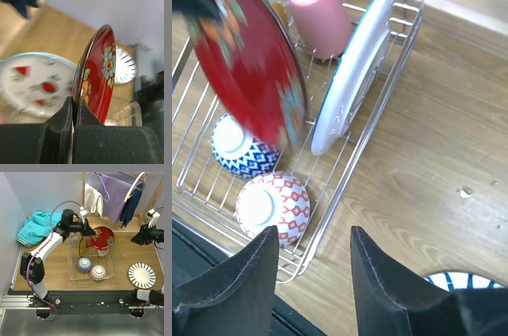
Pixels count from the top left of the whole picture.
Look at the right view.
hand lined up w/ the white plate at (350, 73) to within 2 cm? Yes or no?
No
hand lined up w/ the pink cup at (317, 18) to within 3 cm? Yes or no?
No
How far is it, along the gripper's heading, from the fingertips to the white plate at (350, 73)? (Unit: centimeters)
About 20.0 cm
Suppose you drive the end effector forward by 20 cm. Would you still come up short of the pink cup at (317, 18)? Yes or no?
Yes
